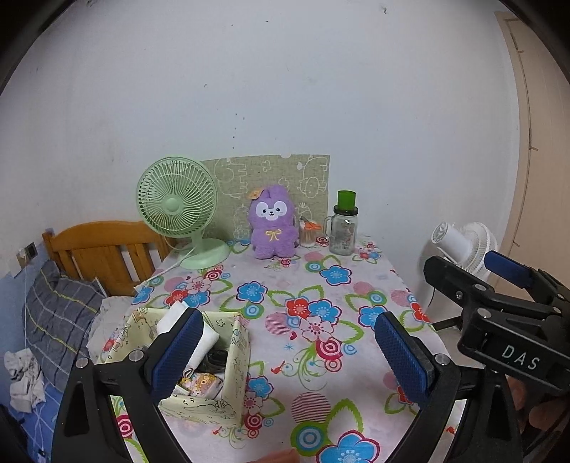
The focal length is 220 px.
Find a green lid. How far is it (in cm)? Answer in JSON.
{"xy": [347, 200], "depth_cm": 58.1}
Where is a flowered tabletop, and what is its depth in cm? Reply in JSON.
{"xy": [342, 392], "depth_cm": 28.0}
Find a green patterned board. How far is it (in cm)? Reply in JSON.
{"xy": [271, 178], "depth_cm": 67.7}
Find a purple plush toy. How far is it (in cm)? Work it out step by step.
Pixel: (273, 224)
Edge pixels: (250, 224), (294, 220)
Size in pixels = sqrt((294 - 250)^2 + (224 - 220)^2) = 44 px
Real size: about 13.0 cm
Depth = focal length * real size / size in pixels = 220 * 13.0 / 44 = 65.0 cm
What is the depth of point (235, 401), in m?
0.219
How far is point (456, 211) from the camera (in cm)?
74.2
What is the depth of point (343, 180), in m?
0.688
